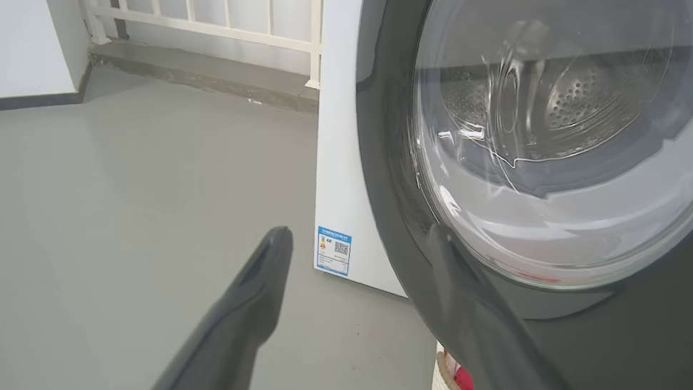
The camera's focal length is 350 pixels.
Operator: Between the point at <185, 85> and the point at <187, 301>, which is nearer the lens?
Robot: point at <187, 301>
Operator: Between the point at <186, 147> and the point at <243, 19>, which is nearer the lens?
Robot: point at <186, 147>
Operator: Between the point at <211, 216> and the point at <374, 331>, which is nearer the lens?
Robot: point at <374, 331>
Operator: Along the viewing direction, how far away is the point at <87, 276>? (Unit: mm) Leave out the unit.
Robot: 606
